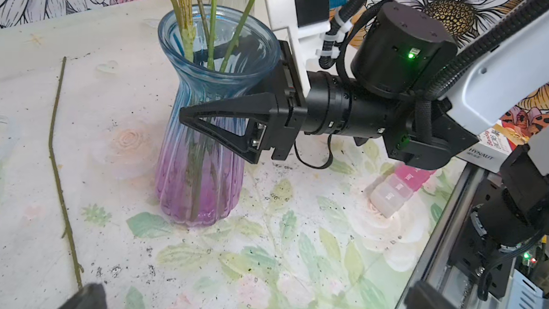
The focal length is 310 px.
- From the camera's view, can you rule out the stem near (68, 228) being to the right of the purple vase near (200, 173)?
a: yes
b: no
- a: yes
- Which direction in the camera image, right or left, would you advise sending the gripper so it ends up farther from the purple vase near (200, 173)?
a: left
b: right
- b: right
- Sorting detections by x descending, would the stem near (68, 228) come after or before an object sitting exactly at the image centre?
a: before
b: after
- b: after
